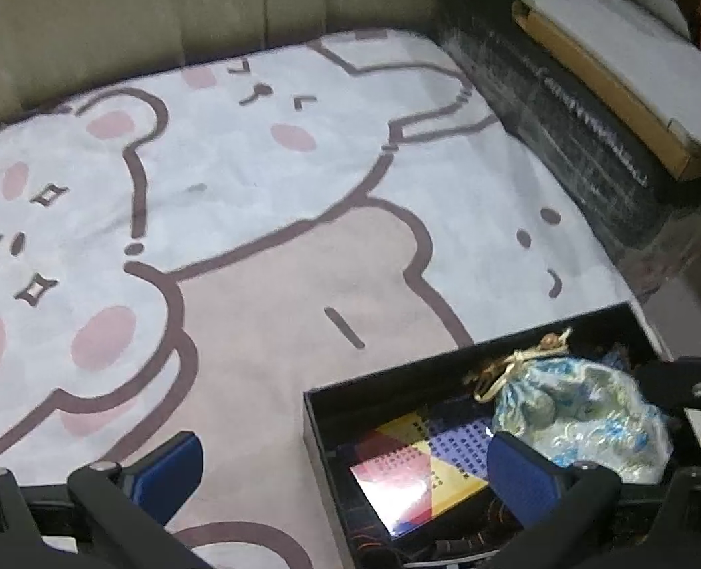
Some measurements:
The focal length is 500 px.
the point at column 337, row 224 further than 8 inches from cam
Yes.
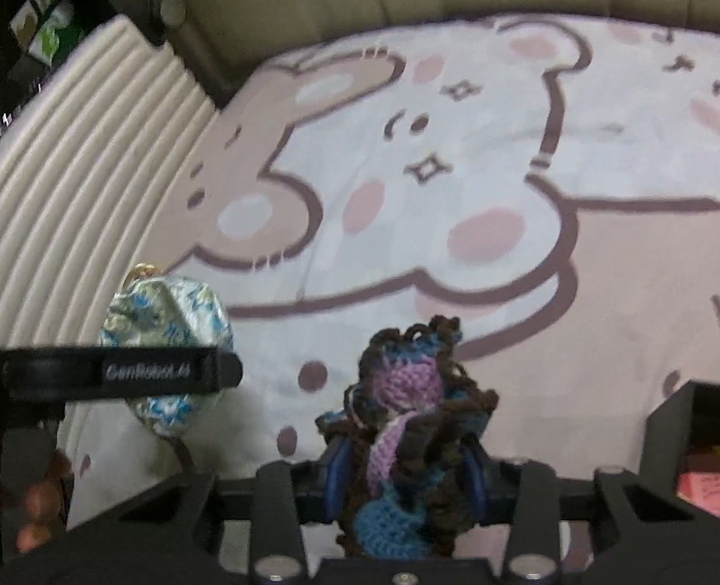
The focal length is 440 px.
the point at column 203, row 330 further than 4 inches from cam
Yes.
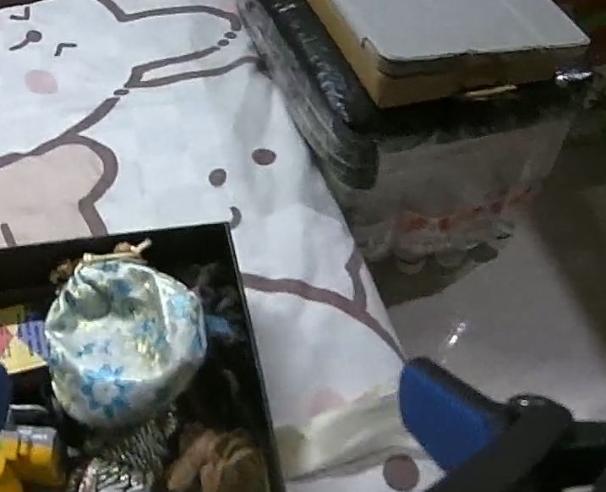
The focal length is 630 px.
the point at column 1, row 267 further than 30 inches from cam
No.
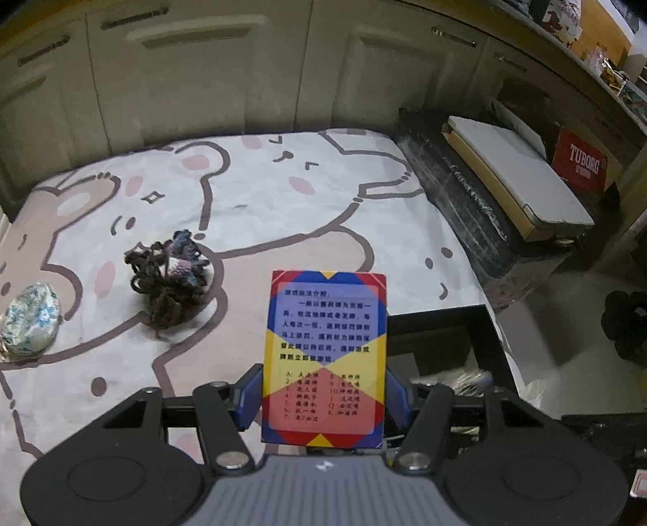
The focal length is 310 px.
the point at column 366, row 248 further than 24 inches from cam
No.
